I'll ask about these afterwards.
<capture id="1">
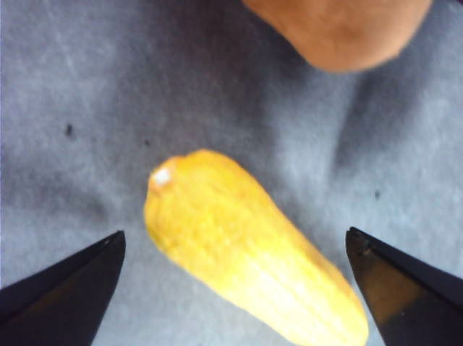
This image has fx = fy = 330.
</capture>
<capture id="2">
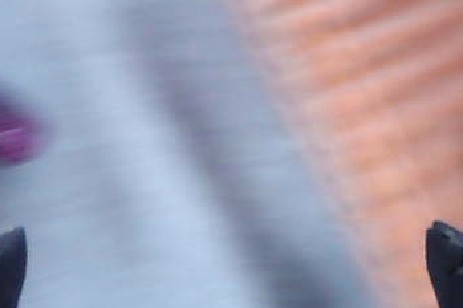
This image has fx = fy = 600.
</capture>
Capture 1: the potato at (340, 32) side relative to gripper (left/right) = Right
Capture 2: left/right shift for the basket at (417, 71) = Right 12.3cm
